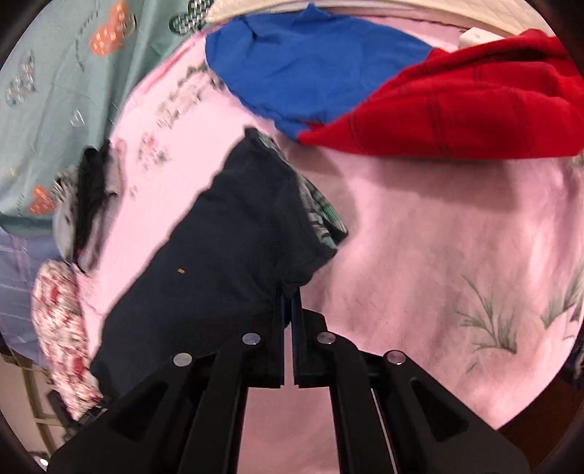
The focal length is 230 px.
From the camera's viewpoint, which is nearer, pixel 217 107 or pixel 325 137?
pixel 325 137

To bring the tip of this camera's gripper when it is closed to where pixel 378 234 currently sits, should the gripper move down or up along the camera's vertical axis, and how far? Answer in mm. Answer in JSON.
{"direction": "up", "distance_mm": 38}

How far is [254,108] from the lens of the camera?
0.208 metres

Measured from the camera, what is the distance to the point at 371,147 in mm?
118

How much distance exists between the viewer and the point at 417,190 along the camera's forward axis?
4.49 inches

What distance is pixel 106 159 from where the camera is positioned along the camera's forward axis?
0.362m

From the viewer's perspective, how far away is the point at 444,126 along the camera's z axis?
8.1 centimetres

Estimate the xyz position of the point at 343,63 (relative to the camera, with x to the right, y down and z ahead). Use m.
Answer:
(0.055, -0.176, 0.171)

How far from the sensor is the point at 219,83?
10.93 inches

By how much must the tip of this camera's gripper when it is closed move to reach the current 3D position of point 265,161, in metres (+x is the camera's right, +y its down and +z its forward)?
(-0.017, -0.087, 0.013)

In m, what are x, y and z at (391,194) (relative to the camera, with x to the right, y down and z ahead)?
(0.061, -0.026, 0.123)

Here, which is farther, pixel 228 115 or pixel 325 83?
pixel 228 115

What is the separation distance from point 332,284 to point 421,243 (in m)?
0.055

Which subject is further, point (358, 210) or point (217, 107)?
point (217, 107)

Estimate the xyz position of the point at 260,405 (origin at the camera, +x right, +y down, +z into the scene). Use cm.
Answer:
(-2.0, 11.7, 12.3)

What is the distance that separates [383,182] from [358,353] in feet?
0.332

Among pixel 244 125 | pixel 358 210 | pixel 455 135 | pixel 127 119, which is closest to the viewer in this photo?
pixel 455 135

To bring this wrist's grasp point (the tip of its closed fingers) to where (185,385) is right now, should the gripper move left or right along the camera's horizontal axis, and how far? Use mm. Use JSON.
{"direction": "left", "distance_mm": 33}

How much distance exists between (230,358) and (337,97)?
191mm

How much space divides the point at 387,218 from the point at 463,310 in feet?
0.220

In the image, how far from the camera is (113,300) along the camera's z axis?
334 mm

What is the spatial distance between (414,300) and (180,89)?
500 mm

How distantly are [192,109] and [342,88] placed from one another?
255mm

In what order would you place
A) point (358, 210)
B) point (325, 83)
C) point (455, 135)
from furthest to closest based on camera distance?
point (325, 83) > point (358, 210) > point (455, 135)

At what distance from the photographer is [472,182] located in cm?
9.4

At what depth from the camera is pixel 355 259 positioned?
124mm

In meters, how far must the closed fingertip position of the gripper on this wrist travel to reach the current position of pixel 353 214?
0.064
